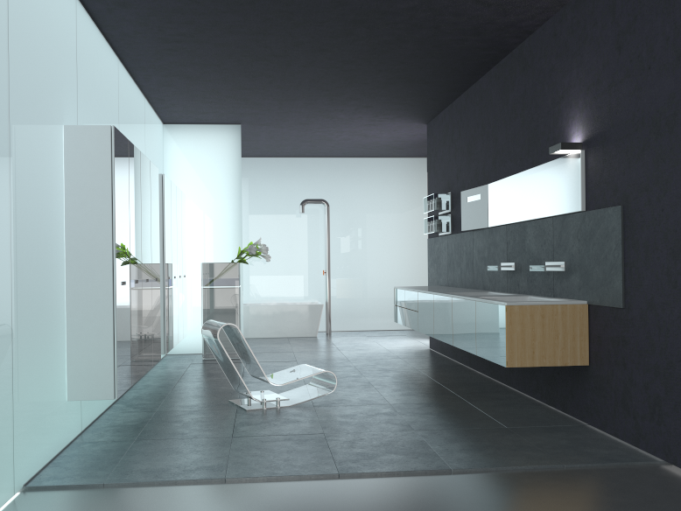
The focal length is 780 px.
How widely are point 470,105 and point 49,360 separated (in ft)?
22.0

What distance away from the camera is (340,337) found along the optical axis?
607 inches

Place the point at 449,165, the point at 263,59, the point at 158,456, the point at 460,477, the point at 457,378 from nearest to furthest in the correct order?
the point at 460,477
the point at 158,456
the point at 263,59
the point at 457,378
the point at 449,165

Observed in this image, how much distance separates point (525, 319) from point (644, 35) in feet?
8.00

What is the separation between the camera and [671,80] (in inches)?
210

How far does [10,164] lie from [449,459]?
3598mm

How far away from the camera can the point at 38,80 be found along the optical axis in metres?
5.57

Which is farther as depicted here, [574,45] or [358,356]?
[358,356]

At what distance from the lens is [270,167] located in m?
16.7

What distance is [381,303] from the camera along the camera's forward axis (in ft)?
55.4

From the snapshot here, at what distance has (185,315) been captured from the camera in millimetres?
11870

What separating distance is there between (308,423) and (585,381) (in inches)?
97.3

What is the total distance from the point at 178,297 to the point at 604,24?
6.82 metres

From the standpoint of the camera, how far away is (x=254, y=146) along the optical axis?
1527cm

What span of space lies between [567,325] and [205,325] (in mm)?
3592

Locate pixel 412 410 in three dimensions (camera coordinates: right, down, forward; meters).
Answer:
(0.70, 1.51, 7.51)

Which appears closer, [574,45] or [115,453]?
[115,453]

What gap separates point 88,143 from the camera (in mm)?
6256

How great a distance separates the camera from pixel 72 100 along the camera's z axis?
655 cm

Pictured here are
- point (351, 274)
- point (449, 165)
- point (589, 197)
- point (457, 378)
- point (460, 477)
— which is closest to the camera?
point (460, 477)

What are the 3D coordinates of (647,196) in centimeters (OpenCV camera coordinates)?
(224, -43, 568)

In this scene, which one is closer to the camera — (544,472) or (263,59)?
(544,472)

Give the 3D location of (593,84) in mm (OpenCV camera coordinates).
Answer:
(2141, -1445, 6577)
